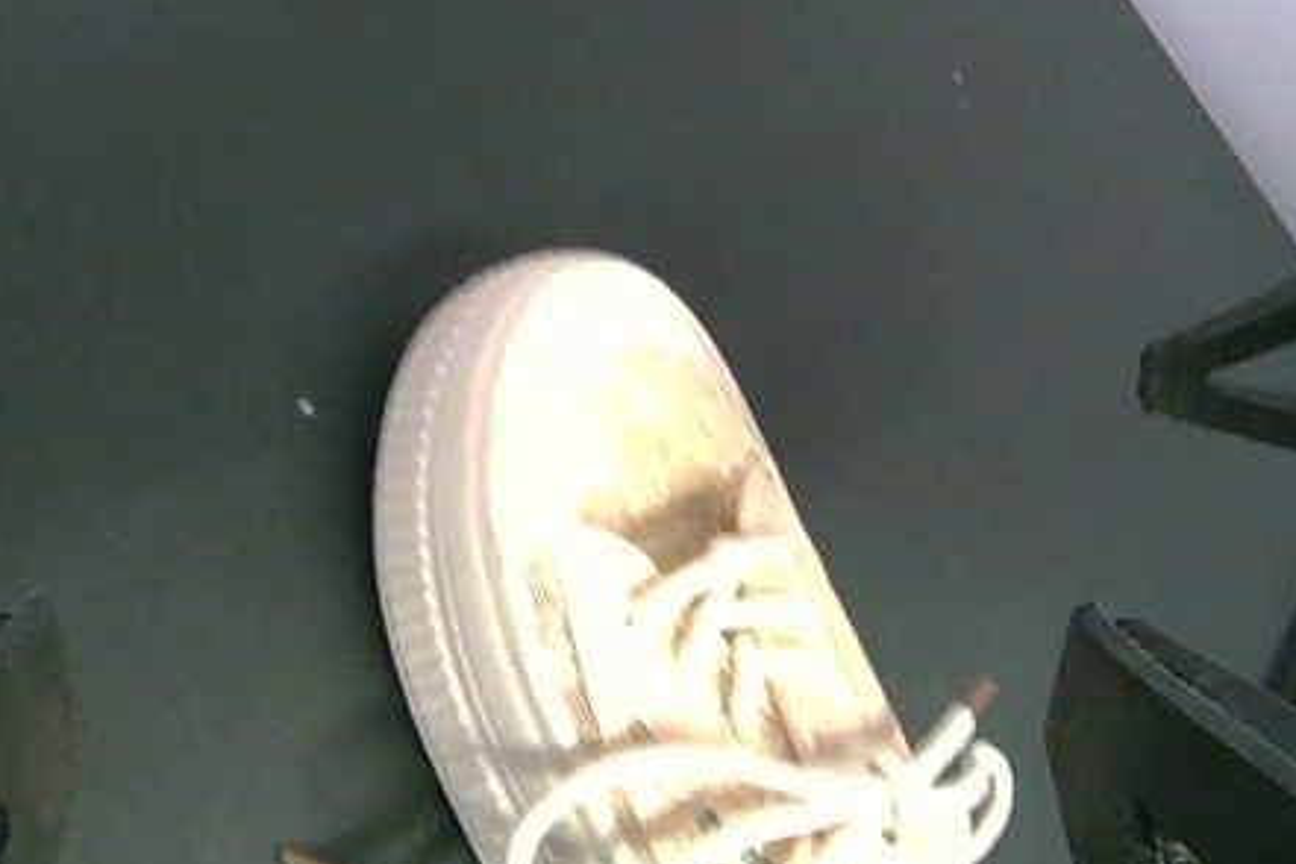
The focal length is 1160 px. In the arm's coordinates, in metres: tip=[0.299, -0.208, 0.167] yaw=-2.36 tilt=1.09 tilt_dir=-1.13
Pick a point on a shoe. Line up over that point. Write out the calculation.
Shoe: at (692, 794)
Going straight down, the gripper lands at: (103, 841)
Gap right in the picture ≈ 0.097 m
Gap up in the picture ≈ 0.010 m
Picture right, in the arm's axes = (cos(yaw), sin(yaw)) = (cos(-2.36), sin(-2.36)) = (-0.710, -0.704)
Picture up, in the arm's axes = (-sin(yaw), cos(yaw)) = (0.704, -0.710)
Move = gap right × picture right + gap up × picture up = 0.097 × (-0.710, -0.704) + 0.010 × (0.704, -0.710) = (-0.062, -0.075) m
New position = tip + move = (0.299, -0.208) + (-0.062, -0.075) = (0.237, -0.283) m
Distance to move = √((-0.062)² + (-0.075)²) = 0.097 m
Lined up before the move (within 0.02 m)? 0.097 ≥ 0.02, so no
